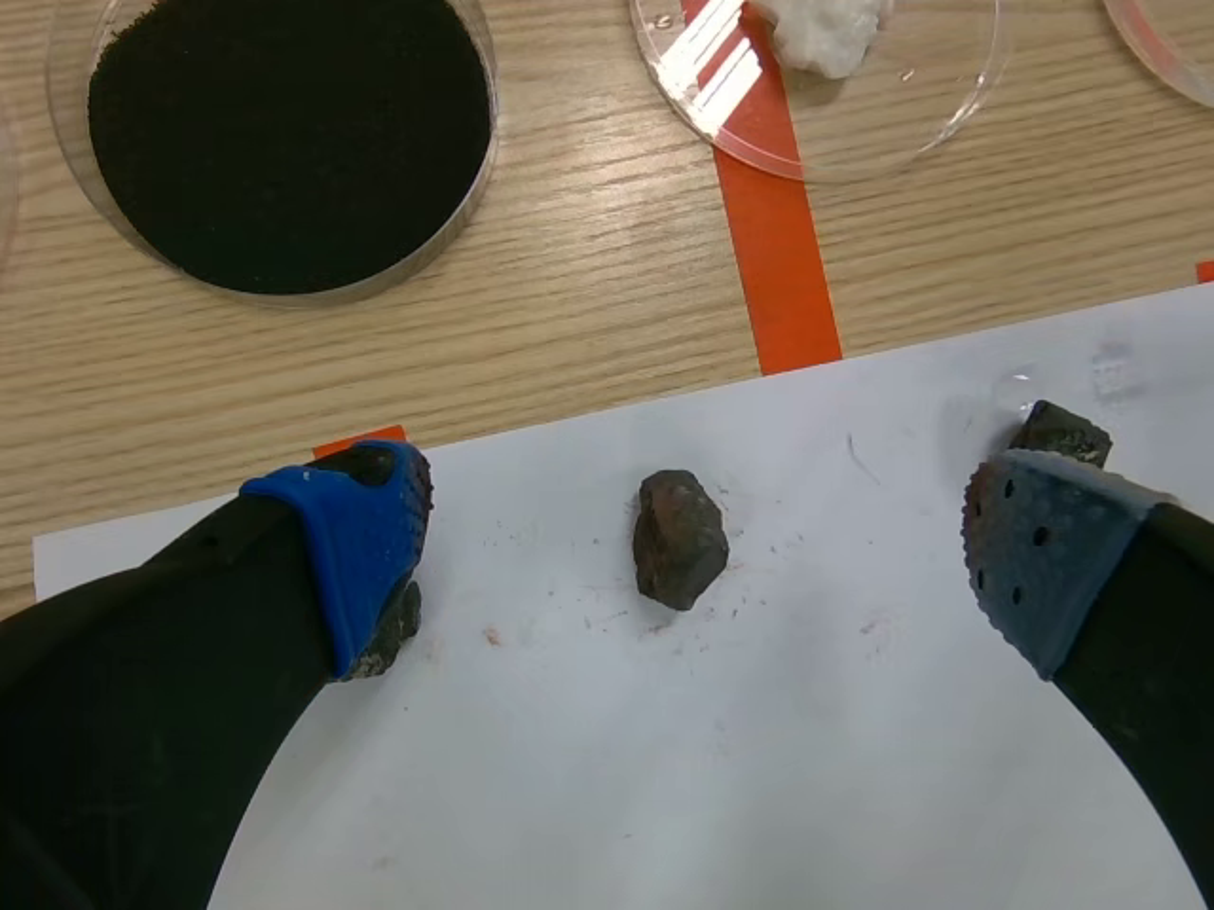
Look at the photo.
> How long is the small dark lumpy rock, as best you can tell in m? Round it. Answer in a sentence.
A ruler laid along the small dark lumpy rock would read about 0.03 meters.
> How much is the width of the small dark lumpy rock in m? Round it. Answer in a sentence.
The width across the small dark lumpy rock works out to 0.02 meters.
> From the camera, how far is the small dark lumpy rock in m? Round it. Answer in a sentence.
Seen from the camera, the small dark lumpy rock lies at a depth of 0.15 meters.
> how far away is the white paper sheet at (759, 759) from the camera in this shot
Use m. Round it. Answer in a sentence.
The camera sees the white paper sheet at a depth of 0.17 meters.
